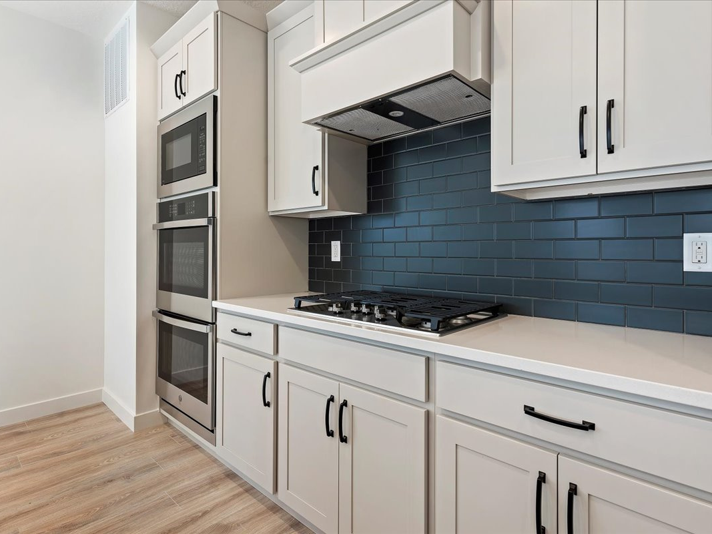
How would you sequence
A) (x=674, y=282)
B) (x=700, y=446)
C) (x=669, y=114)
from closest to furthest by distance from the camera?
(x=700, y=446) → (x=669, y=114) → (x=674, y=282)

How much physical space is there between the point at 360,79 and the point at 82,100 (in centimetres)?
261

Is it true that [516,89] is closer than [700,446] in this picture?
No

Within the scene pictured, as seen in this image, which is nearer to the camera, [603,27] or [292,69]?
[603,27]

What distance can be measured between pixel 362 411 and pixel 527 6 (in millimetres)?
1467

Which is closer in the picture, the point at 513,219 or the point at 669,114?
the point at 669,114

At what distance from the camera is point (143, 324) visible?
2.71 metres

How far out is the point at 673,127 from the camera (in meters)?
1.04

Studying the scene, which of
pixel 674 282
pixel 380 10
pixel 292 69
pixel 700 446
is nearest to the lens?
pixel 700 446

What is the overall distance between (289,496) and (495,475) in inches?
40.7

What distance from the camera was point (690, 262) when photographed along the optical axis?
1.26 meters

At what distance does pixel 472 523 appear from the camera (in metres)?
1.12

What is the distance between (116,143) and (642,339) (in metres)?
3.35

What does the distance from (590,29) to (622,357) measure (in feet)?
3.12

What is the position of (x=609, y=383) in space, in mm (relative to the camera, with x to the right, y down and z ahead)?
(553, 254, 857)

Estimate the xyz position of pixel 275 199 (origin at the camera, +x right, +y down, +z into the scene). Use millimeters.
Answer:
(-465, -392, 2318)

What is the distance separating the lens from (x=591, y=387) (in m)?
0.91

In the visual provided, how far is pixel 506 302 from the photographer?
1.71 m

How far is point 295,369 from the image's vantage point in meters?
1.68

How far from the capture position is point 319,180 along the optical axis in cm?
203

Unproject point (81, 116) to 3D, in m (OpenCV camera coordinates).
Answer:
(-2.07, -1.14, 3.06)

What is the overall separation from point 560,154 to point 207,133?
1.82m

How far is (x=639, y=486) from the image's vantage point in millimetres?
847
